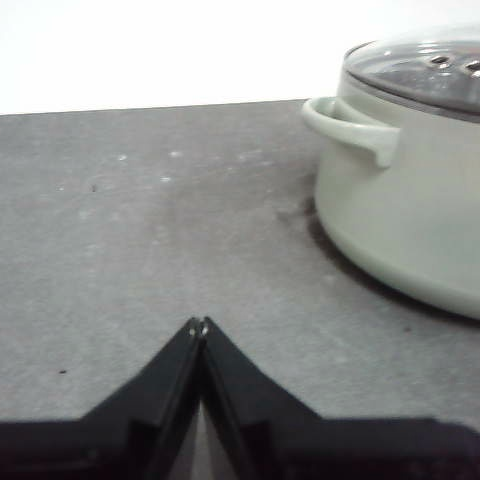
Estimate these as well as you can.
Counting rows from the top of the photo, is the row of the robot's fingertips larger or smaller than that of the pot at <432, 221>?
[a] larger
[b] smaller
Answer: a
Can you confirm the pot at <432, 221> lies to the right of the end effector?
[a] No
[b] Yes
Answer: b
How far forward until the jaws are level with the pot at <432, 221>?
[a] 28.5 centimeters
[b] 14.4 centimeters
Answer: b
